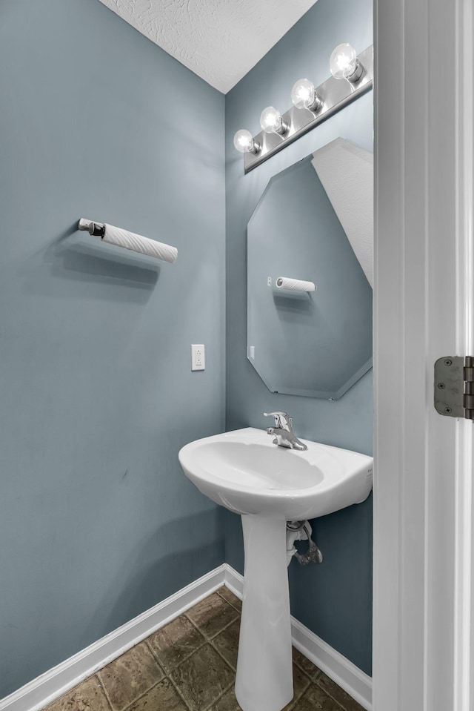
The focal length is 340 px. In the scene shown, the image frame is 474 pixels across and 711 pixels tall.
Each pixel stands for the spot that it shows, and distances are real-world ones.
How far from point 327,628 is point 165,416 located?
968 millimetres

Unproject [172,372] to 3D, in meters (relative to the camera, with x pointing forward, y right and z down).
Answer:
(1.43, -0.28, 0.07)

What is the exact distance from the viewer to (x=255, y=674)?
3.41 ft

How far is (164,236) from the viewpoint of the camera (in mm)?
1404

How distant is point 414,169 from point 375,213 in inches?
2.9

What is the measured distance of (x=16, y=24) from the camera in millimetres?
1017

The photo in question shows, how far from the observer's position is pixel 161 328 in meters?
1.39

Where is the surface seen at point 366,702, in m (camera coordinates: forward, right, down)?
(1.06, 0.41, 1.09)

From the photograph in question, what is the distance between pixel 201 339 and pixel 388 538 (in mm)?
1167

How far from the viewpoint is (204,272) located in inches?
61.2

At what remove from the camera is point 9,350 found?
3.35 ft

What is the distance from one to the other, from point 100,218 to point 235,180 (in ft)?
2.27

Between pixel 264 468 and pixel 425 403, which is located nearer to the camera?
pixel 425 403

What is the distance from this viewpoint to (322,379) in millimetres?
1226

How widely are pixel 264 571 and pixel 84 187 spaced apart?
4.63ft

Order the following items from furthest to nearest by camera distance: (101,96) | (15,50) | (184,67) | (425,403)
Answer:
(184,67)
(101,96)
(15,50)
(425,403)

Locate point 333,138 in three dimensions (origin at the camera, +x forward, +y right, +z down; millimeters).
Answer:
(1162, 334, -750)

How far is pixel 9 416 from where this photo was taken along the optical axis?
1022 millimetres

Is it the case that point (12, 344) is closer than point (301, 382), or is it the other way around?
point (12, 344)

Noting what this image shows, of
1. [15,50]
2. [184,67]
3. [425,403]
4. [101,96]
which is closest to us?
[425,403]

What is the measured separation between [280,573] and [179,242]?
4.26ft

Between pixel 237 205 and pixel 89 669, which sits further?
pixel 237 205

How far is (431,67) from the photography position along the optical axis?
0.45 meters
